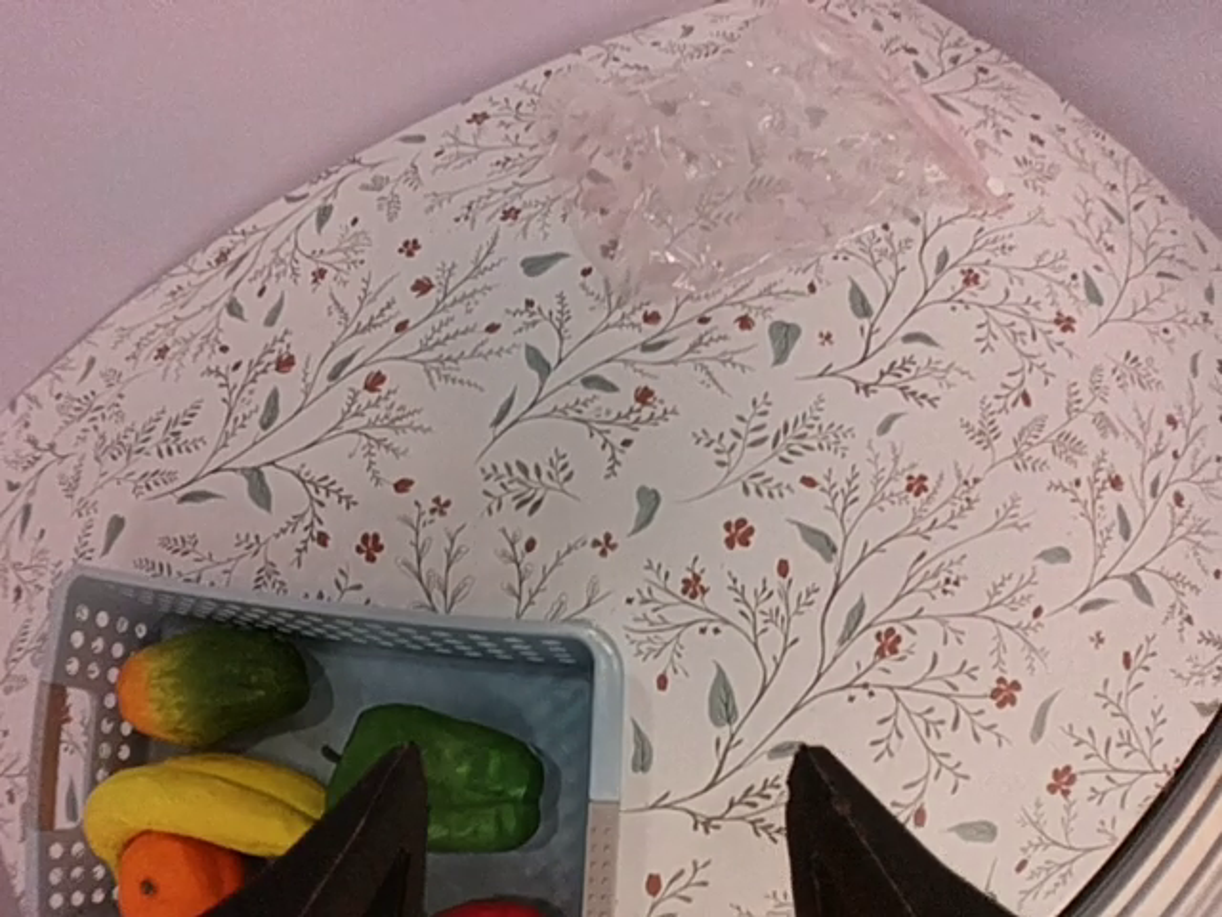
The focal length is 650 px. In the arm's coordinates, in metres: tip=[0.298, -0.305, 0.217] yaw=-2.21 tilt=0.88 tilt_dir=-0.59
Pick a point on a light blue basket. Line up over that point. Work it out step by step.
Light blue basket: at (545, 682)
Where the gripper would land: (636, 747)
Offset right in the image ≈ -0.044 m
Offset up in the image ≈ 0.032 m
Image right, in the arm's axes = (cos(yaw), sin(yaw)) = (cos(-2.21), sin(-2.21)) = (-0.597, -0.803)
Image up, in the arm's axes = (-sin(yaw), cos(yaw)) = (0.803, -0.597)
Move = offset right × image right + offset up × image up = -0.044 × (-0.597, -0.803) + 0.032 × (0.803, -0.597) = (0.052, 0.016) m
Target = tip + move = (0.298, -0.305) + (0.052, 0.016) = (0.350, -0.289) m
Distance to move = √(0.052² + 0.016²) = 0.054 m
Lined up before moving (within 0.02 m)? 0.054 ≥ 0.02, so no
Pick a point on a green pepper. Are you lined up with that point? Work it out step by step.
Green pepper: at (485, 778)
Where the gripper would land: (636, 747)
Offset right in the image ≈ -0.060 m
Offset up in the image ≈ -0.013 m
Image right, in the arm's axes = (cos(yaw), sin(yaw)) = (cos(-2.21), sin(-2.21)) = (-0.597, -0.803)
Image up, in the arm's axes = (-sin(yaw), cos(yaw)) = (0.803, -0.597)
Move = offset right × image right + offset up × image up = -0.060 × (-0.597, -0.803) + (-0.013) × (0.803, -0.597) = (0.025, 0.056) m
Target = tip + move = (0.298, -0.305) + (0.025, 0.056) = (0.323, -0.249) m
Distance to move = √(0.025² + 0.056²) = 0.061 m
Lined up (within 0.02 m)? 0.061 ≥ 0.02, so no
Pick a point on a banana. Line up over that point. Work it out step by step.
Banana: at (270, 778)
Where the gripper would land: (636, 747)
Offset right in the image ≈ -0.176 m
Offset up in the image ≈ -0.027 m
Image right, in the arm's axes = (cos(yaw), sin(yaw)) = (cos(-2.21), sin(-2.21)) = (-0.597, -0.803)
Image up, in the arm's axes = (-sin(yaw), cos(yaw)) = (0.803, -0.597)
Move = offset right × image right + offset up × image up = -0.176 × (-0.597, -0.803) + (-0.027) × (0.803, -0.597) = (0.083, 0.157) m
Target = tip + move = (0.298, -0.305) + (0.083, 0.157) = (0.381, -0.148) m
Distance to move = √(0.083² + 0.157²) = 0.178 m
Lined up before moving (within 0.02 m)? 0.178 ≥ 0.02, so no
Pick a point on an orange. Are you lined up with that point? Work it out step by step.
Orange: at (172, 877)
Where the gripper would land: (636, 747)
Offset right in the image ≈ -0.213 m
Offset up in the image ≈ -0.084 m
Image right, in the arm's axes = (cos(yaw), sin(yaw)) = (cos(-2.21), sin(-2.21)) = (-0.597, -0.803)
Image up, in the arm's axes = (-sin(yaw), cos(yaw)) = (0.803, -0.597)
Move = offset right × image right + offset up × image up = -0.213 × (-0.597, -0.803) + (-0.084) × (0.803, -0.597) = (0.060, 0.221) m
Target = tip + move = (0.298, -0.305) + (0.060, 0.221) = (0.358, -0.084) m
Distance to move = √(0.060² + 0.221²) = 0.229 m
Lined up (within 0.02 m)? 0.229 ≥ 0.02, so no
